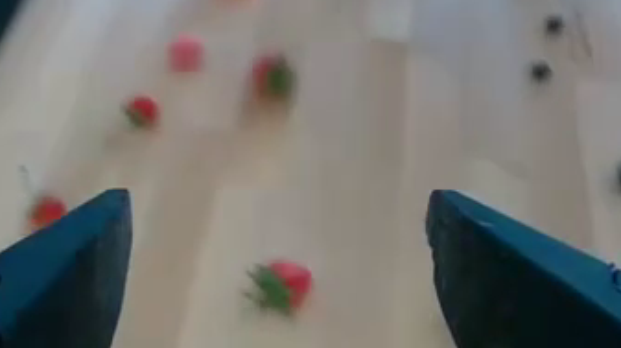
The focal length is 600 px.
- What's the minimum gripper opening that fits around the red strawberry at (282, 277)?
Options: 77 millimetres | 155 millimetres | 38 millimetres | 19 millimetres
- 38 millimetres
